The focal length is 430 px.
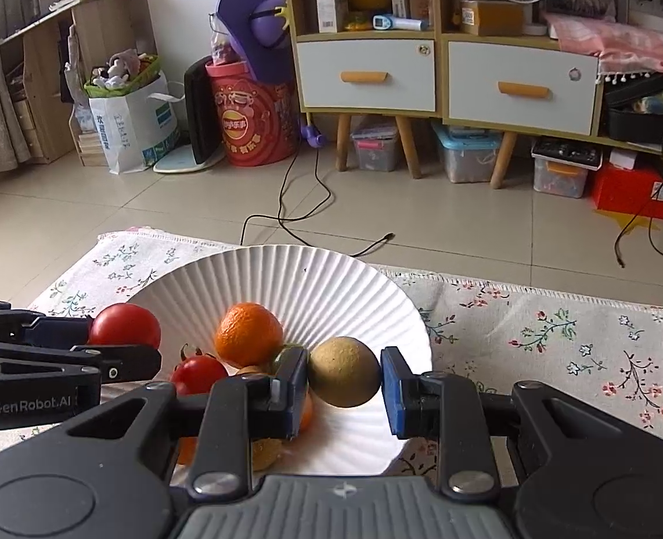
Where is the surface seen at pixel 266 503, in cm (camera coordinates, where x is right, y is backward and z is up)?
(-0.9, -5.3, -3.2)

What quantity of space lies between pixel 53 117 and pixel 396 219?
1740 mm

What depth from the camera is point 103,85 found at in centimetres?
121.8

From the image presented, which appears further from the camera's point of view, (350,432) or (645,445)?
(350,432)

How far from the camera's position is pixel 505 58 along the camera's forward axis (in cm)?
81.5

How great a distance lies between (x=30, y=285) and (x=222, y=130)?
0.745 metres

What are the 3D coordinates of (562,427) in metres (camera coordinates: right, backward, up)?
(0.047, -0.076, -0.033)

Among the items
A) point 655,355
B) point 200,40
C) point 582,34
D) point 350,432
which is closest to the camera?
point 350,432

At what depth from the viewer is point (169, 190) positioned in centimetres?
126.4

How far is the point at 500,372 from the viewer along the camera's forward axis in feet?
0.796

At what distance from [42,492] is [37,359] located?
0.114m

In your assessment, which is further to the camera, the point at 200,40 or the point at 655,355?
the point at 200,40

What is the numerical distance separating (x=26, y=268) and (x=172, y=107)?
30.61 inches

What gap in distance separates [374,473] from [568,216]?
955 millimetres

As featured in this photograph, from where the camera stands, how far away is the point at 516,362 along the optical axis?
246 mm

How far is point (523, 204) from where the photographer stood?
0.982 metres

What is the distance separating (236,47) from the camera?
3.567 feet

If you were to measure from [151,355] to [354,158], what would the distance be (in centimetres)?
107.1

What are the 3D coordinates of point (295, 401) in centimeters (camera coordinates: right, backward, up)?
(-0.9, -9.9, -3.1)

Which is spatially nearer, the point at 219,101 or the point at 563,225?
the point at 563,225

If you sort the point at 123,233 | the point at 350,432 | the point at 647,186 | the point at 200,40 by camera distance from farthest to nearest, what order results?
the point at 200,40, the point at 647,186, the point at 123,233, the point at 350,432

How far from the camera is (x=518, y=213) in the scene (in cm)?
95.3

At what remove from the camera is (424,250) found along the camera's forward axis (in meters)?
0.890
